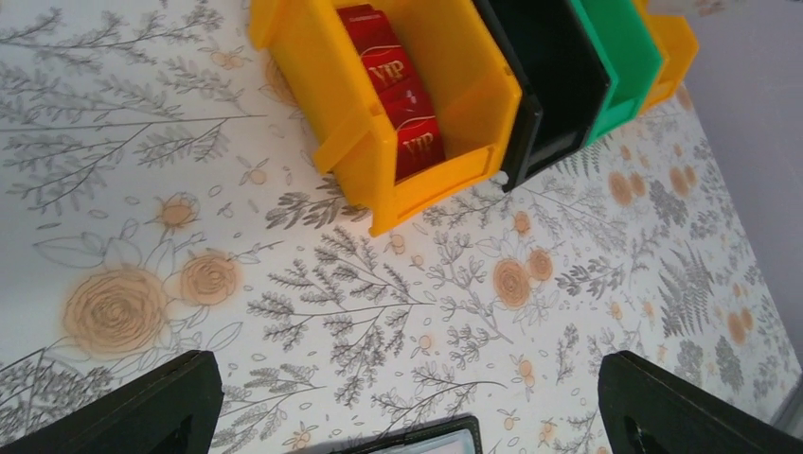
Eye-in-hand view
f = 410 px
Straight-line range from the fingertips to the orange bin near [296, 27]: 0.202 m.
